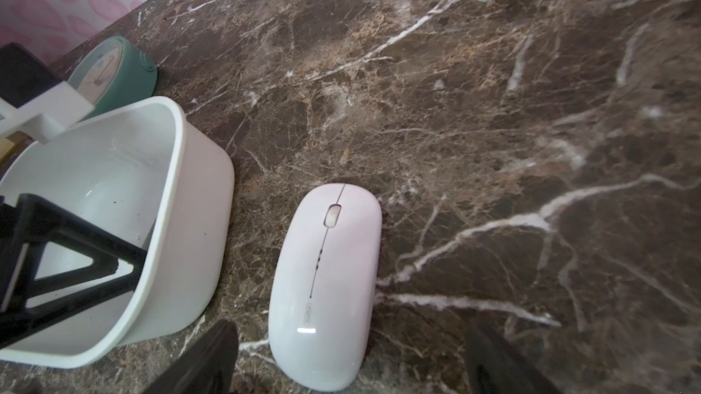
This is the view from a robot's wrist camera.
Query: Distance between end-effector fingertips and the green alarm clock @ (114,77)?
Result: around 380 millimetres
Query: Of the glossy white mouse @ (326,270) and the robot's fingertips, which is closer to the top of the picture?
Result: the glossy white mouse @ (326,270)
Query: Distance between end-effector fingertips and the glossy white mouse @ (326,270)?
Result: around 51 millimetres
